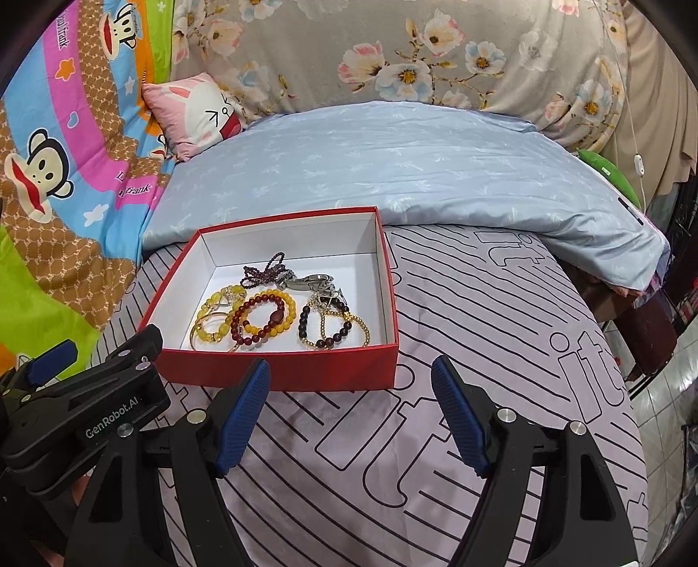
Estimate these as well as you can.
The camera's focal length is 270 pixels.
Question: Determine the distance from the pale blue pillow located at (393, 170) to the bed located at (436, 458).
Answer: 43.6cm

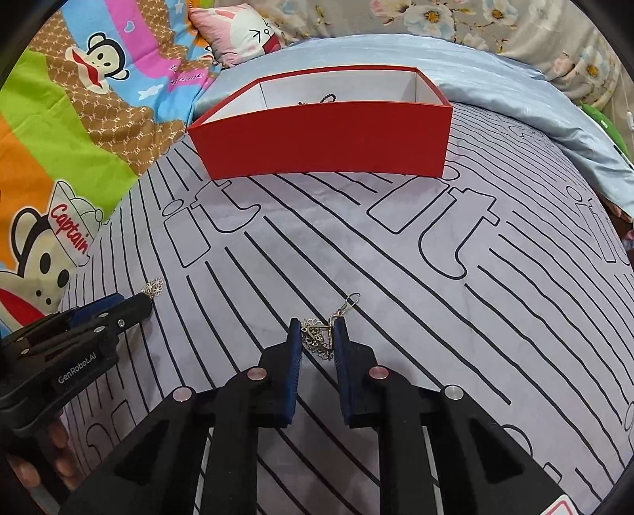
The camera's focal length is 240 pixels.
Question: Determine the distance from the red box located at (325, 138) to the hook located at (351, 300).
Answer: 12.7cm

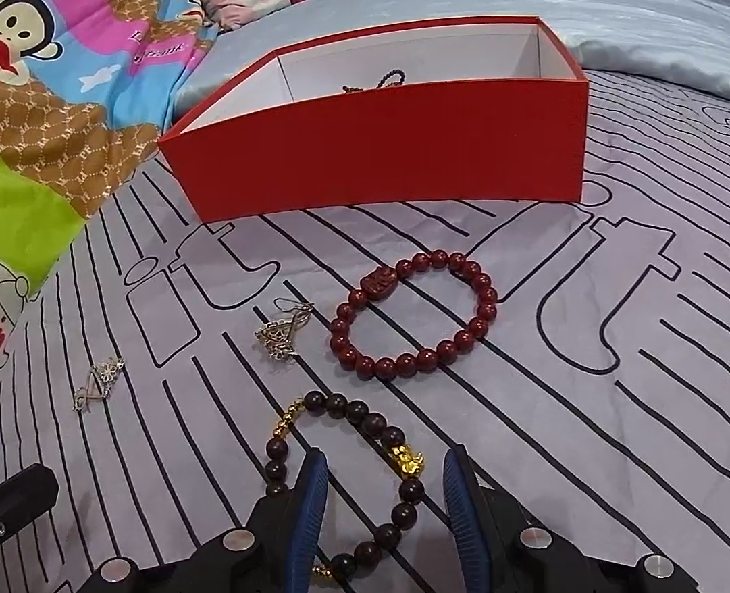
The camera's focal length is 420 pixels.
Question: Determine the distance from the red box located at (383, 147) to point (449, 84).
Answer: 4.7cm

